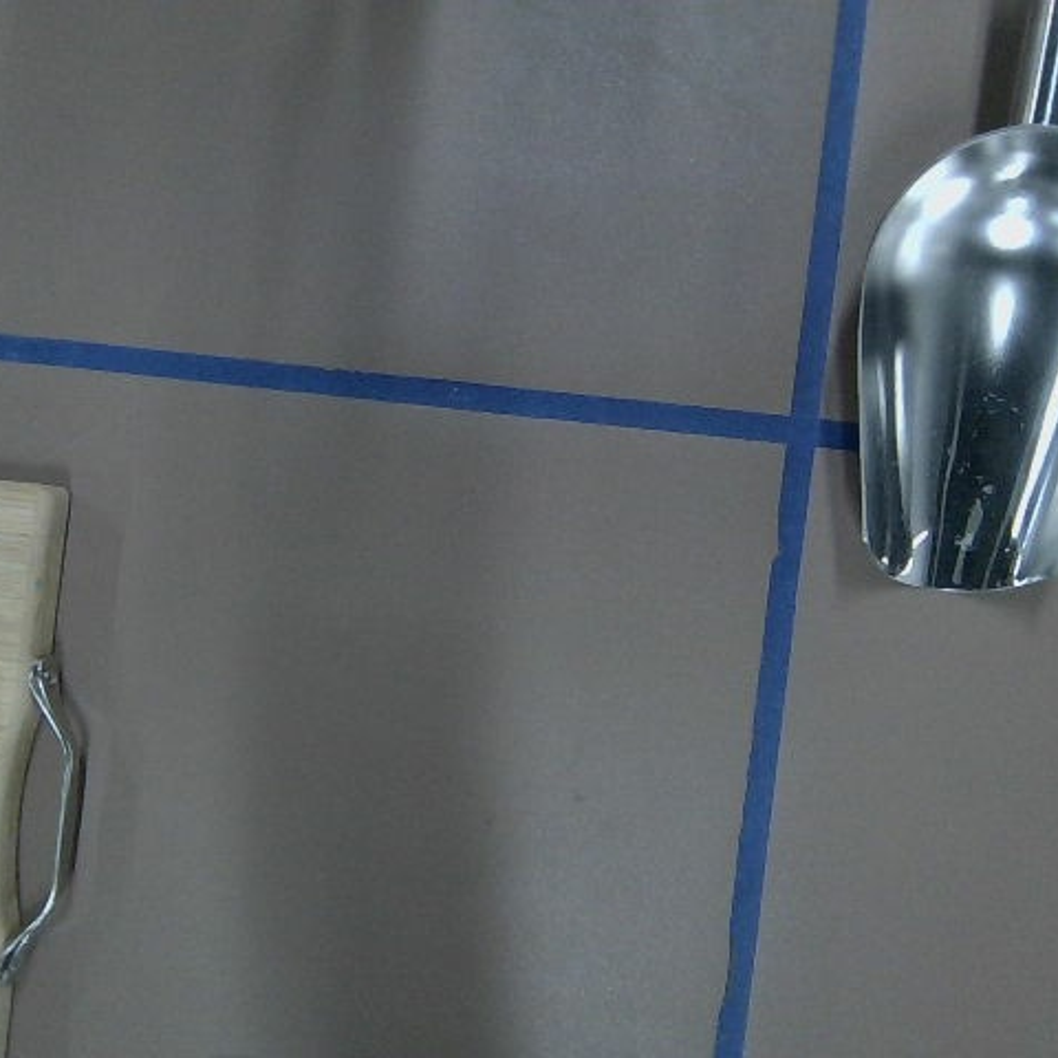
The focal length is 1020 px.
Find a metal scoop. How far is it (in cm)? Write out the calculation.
Position in the image: (1023, 274)
Edge pixels: (1021, 102), (1021, 585)
Size in pixels = 585 − 102 = 483 px
Actual size ≈ 15.3 cm
Distance from the camera = focal length × actual size / size in pixels = 1020 × 15.3 / 483 = 32.3 cm
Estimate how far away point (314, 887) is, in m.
0.369
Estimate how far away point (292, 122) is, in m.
0.371
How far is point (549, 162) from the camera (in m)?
0.365
